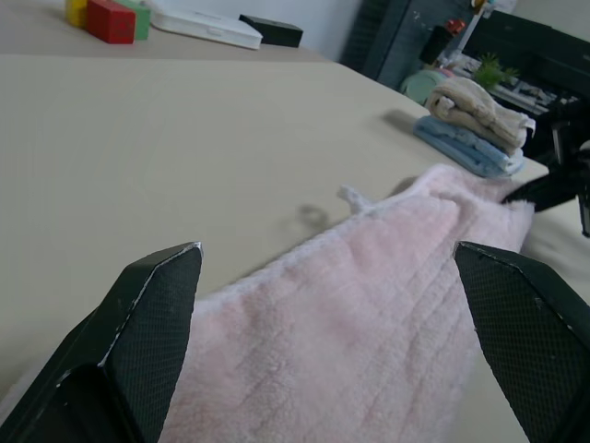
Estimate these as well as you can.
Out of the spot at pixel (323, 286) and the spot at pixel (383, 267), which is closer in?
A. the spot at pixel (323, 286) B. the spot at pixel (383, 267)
A.
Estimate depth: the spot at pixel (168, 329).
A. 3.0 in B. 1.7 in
A.
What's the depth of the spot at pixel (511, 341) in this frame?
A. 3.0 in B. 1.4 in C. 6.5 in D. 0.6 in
A.
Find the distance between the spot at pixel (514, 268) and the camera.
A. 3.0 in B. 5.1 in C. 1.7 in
A.
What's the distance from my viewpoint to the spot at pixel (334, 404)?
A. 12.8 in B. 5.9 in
B.
